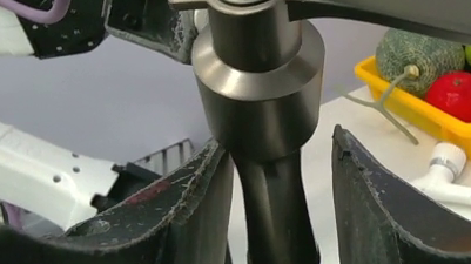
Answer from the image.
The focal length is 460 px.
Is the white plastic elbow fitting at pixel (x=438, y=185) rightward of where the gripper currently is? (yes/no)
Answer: yes
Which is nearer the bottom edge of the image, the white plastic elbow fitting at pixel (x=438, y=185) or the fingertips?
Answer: the white plastic elbow fitting at pixel (x=438, y=185)
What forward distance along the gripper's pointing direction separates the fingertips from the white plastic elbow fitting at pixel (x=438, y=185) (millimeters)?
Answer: 147mm
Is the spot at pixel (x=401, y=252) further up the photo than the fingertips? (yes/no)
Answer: no
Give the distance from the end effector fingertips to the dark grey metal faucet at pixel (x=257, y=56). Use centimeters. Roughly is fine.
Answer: 6cm
